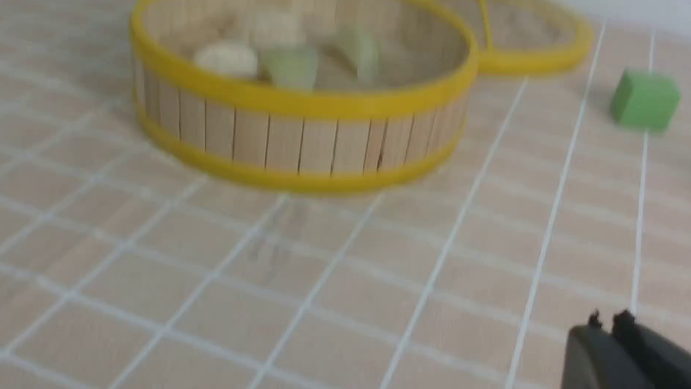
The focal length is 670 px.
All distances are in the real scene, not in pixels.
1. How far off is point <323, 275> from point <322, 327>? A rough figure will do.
About 35 millimeters
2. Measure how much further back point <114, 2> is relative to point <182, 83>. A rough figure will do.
About 224 millimeters
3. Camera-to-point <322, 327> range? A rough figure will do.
About 300 millimeters
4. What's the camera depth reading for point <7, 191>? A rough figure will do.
About 357 millimeters
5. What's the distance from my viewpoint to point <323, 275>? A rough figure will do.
About 329 millimeters
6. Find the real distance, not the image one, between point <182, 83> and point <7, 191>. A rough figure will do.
About 109 millimeters
